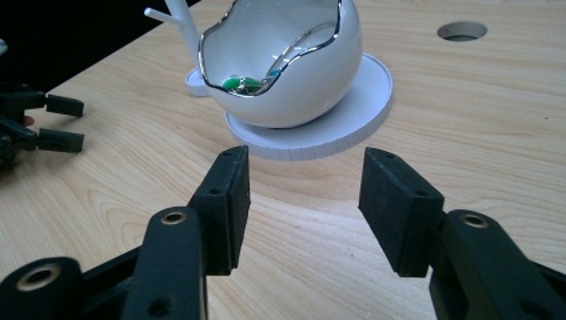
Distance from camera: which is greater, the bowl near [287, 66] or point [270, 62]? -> Point [270, 62]
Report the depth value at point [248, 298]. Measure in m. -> 0.180 m
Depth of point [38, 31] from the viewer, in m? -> 0.692 m
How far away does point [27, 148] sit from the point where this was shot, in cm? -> 29.9 cm
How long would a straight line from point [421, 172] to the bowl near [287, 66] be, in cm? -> 12.4 cm
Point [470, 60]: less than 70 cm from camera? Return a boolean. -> True
